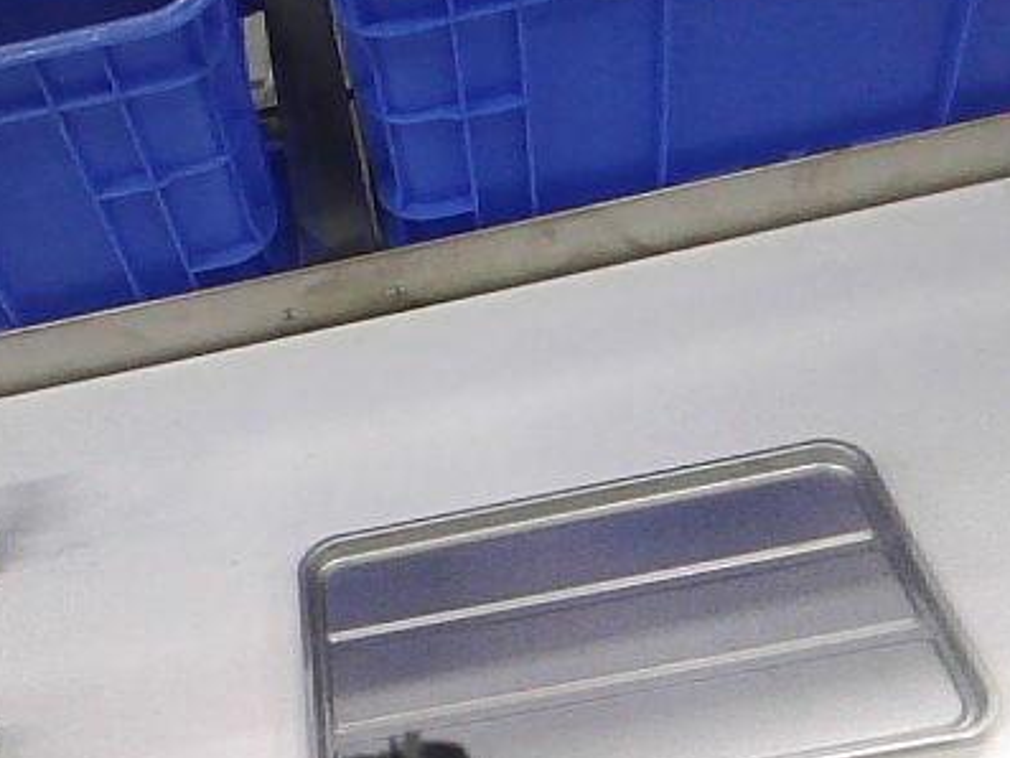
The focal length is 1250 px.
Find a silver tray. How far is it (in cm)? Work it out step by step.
Location: (713, 634)
Edges: (311, 710), (936, 594)
Size in pixels = √((936 − 311)² + (710 − 594)²) = 636 px
Real size ≈ 23.0 cm
Depth = focal length × real size / size in pixels = 1250 × 23.0 / 636 = 45.2 cm
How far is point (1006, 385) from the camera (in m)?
0.521
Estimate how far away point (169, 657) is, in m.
0.506
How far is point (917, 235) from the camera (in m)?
0.597
